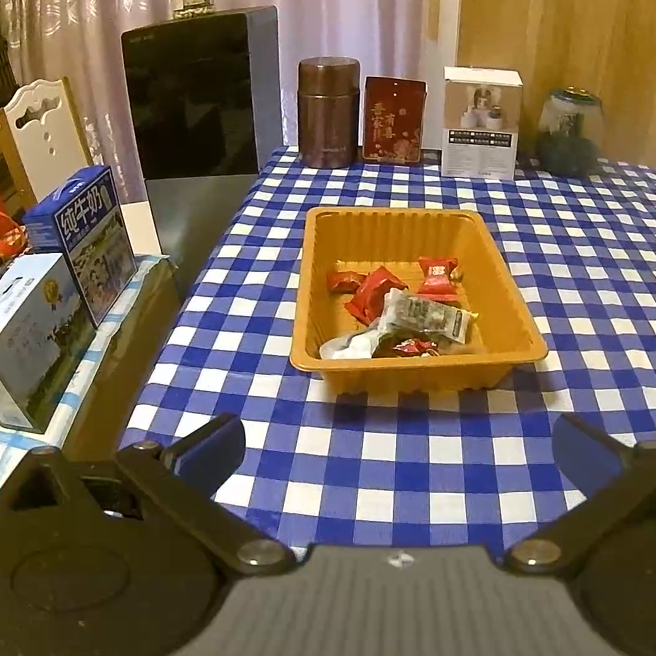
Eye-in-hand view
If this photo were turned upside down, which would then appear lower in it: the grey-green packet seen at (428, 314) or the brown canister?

the brown canister

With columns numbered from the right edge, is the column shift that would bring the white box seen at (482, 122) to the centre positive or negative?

positive

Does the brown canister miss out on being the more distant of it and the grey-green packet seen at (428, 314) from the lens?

no

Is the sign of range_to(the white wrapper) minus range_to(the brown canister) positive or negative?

negative

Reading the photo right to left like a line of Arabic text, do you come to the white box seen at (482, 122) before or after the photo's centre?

before

